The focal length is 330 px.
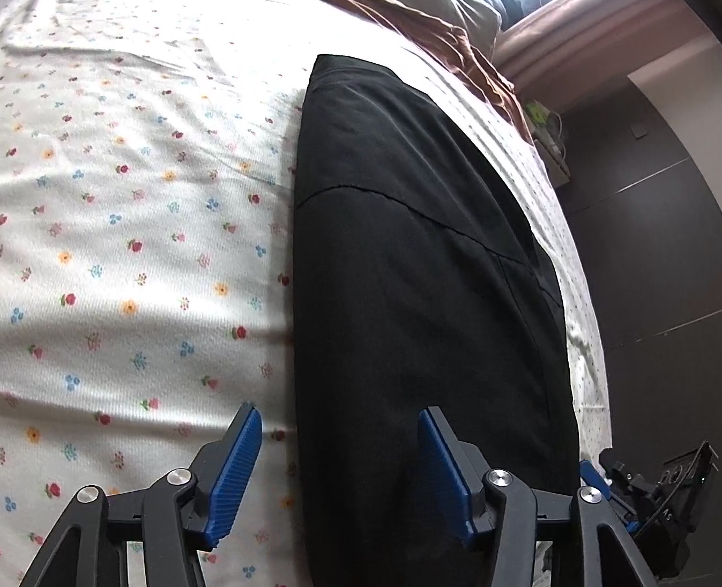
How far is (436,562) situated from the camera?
11.4 centimetres

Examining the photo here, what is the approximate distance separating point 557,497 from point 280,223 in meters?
0.195

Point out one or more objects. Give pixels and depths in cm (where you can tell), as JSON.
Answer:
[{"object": "black garment", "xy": [415, 287], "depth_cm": 17.6}, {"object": "dark wardrobe wall", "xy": [666, 253]}, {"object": "flowered white bed sheet", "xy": [93, 249], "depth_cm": 12.1}]

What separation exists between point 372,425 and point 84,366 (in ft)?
0.420

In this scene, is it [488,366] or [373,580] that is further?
[488,366]

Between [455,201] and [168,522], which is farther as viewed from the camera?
[455,201]

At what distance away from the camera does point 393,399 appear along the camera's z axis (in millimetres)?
140

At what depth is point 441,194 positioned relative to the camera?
0.750 feet

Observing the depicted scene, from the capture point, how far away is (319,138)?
190 millimetres

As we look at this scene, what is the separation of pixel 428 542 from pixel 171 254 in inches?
7.42

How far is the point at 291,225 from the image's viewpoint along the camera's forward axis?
202 mm

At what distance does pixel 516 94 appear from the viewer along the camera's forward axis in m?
1.249

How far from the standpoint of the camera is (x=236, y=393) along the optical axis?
0.470 feet

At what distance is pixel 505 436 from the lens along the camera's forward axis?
0.599ft

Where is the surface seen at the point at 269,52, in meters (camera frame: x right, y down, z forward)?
(-0.090, -0.264, 0.275)

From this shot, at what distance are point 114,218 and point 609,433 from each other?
2.968 feet

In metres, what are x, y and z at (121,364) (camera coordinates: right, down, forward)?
(-0.103, 0.029, 0.113)

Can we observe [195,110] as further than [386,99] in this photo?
No
